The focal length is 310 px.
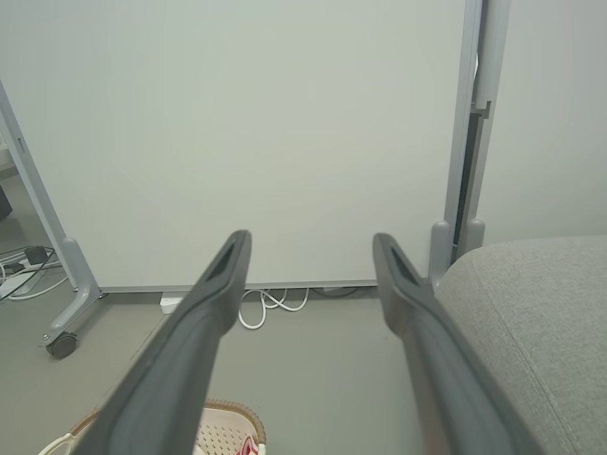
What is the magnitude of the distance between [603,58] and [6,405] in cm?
141.1

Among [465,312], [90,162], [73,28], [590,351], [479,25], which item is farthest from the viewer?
[90,162]

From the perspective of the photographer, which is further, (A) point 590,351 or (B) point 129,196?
(B) point 129,196

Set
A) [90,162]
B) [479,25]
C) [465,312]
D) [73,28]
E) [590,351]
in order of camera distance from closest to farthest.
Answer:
[590,351], [465,312], [479,25], [73,28], [90,162]

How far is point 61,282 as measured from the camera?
1090mm

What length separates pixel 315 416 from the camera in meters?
0.582

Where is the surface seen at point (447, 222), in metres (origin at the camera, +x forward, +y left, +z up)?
(0.704, -0.335, 0.013)

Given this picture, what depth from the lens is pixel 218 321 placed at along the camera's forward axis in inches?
3.23

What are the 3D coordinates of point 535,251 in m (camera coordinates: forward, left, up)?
(0.382, -0.300, -0.031)

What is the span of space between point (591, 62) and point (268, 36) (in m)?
0.603

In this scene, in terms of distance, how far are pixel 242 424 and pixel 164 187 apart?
1.744ft

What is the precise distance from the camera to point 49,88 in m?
0.653

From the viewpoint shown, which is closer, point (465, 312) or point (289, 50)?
point (465, 312)

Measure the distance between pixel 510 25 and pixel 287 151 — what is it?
1.550 ft

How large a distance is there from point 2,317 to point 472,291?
1294 millimetres

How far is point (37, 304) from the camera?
0.990 meters

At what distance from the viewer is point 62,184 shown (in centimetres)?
75.7

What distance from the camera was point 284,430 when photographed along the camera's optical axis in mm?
564

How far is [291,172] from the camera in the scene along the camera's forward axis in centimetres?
68.5

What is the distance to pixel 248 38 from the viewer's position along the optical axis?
0.574 metres

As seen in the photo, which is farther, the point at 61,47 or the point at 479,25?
the point at 61,47

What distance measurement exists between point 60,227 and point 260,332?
0.597 meters

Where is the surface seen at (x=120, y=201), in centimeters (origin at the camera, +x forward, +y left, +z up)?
(76.2, 44.6, 6.4)
